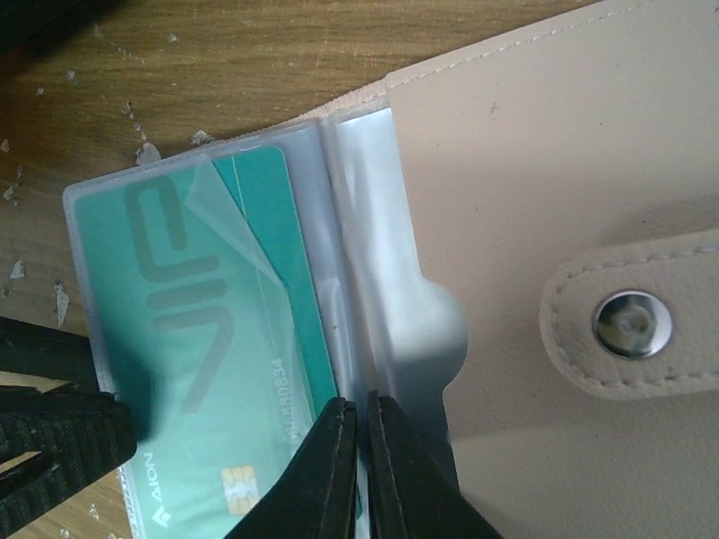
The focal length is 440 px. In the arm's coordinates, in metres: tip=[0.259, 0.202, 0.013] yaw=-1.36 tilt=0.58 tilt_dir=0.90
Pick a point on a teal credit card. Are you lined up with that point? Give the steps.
Teal credit card: pixel (193, 270)
Going straight down, the gripper lands at: (363, 422)
Offset right in the image ~ -0.038 m
Offset up in the image ~ 0.033 m
Image right, in the arm's axes = (cos(yaw), sin(yaw)) = (cos(-1.36), sin(-1.36)) = (0.209, -0.978)
Image up, in the arm's axes = (-sin(yaw), cos(yaw)) = (0.978, 0.209)
Move = offset right * image right + offset up * image up = -0.038 * (0.209, -0.978) + 0.033 * (0.978, 0.209) = (0.024, 0.044) m
New position = tip + move = (0.259, 0.202) + (0.024, 0.044) = (0.283, 0.246) m
Distance to move = sqrt(0.024**2 + 0.044**2) = 0.050 m
Lined up (within 0.02 m)? 0.050 >= 0.02, so no
